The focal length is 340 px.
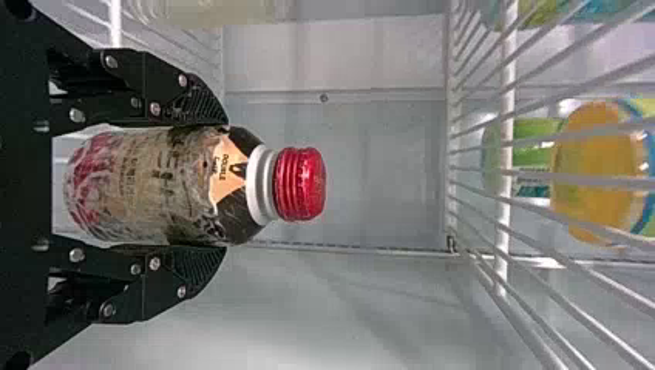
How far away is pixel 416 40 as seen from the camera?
38.5cm

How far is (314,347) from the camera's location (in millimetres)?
184

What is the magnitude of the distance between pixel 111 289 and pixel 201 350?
0.09 metres

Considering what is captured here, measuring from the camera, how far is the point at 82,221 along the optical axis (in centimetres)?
17.9

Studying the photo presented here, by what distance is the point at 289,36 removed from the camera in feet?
1.35

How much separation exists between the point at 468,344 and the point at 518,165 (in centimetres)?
11.8

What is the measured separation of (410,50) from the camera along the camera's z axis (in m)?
0.39

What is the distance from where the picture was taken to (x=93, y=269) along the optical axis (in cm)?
10.1

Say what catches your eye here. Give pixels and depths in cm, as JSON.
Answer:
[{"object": "bottle", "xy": [155, 185], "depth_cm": 16.5}]

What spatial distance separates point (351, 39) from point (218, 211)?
1.013 feet

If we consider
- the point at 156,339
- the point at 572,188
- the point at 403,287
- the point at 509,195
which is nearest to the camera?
the point at 572,188

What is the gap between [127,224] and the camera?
0.573 ft

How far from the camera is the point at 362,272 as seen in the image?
314mm

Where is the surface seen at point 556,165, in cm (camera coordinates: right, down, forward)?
(10.0, -0.8, 14.9)

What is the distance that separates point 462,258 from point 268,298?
0.20m

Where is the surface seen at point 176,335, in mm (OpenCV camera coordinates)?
(-91, 89, 195)

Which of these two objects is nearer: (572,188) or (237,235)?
(572,188)

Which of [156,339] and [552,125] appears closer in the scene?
[156,339]
